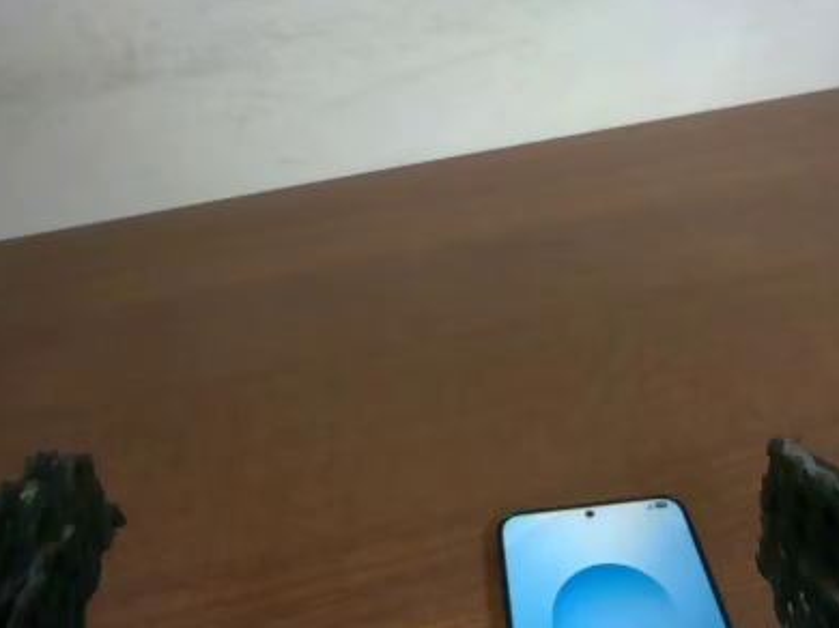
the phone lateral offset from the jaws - right by 6.3 cm
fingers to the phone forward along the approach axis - 10.8 cm
